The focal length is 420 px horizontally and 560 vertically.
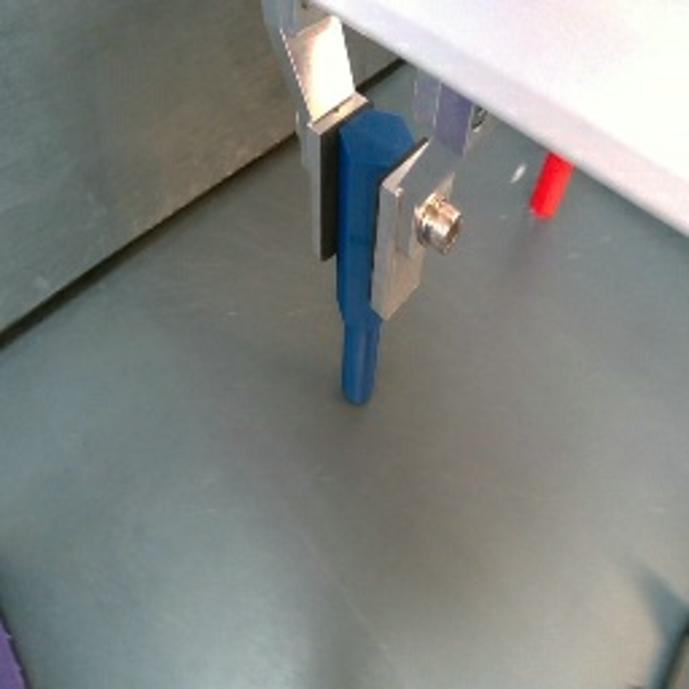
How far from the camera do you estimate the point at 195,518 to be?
174 mm

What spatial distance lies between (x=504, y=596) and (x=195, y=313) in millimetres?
174

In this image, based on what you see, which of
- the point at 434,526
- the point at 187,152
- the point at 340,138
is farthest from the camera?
the point at 187,152

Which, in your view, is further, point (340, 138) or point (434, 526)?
point (434, 526)

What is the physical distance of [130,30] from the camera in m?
0.224

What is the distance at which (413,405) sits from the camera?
0.200 metres

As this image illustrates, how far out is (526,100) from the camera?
0.216 ft

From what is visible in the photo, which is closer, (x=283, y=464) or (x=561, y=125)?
(x=561, y=125)

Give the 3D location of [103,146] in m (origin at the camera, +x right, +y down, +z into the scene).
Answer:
(-0.123, -0.080, 0.221)

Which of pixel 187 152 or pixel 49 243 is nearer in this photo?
pixel 49 243

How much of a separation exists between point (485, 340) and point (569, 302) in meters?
0.054

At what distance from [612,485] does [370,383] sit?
4.40 inches

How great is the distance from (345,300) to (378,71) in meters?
0.219

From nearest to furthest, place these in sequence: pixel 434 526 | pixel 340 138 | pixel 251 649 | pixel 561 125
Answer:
1. pixel 561 125
2. pixel 340 138
3. pixel 251 649
4. pixel 434 526

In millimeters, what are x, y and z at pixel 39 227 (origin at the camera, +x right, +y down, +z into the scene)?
(-148, -45, 208)

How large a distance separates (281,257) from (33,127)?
0.129m

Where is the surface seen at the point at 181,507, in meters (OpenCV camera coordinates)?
(-0.065, 0.050, 0.176)

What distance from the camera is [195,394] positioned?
200 millimetres

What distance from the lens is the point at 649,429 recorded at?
19.6 centimetres

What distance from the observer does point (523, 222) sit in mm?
256

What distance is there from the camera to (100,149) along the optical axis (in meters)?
0.220

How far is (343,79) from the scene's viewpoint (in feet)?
0.450
